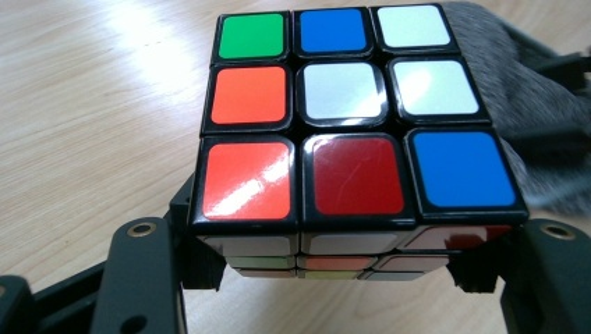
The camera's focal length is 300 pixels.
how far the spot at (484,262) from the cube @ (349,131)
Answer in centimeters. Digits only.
5.1
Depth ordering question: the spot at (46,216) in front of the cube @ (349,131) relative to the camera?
Nope
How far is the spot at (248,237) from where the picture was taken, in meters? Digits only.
0.062
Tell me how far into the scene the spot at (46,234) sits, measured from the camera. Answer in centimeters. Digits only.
16.3
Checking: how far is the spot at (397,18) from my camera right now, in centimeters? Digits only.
8.5
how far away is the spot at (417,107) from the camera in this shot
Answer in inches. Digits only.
2.8
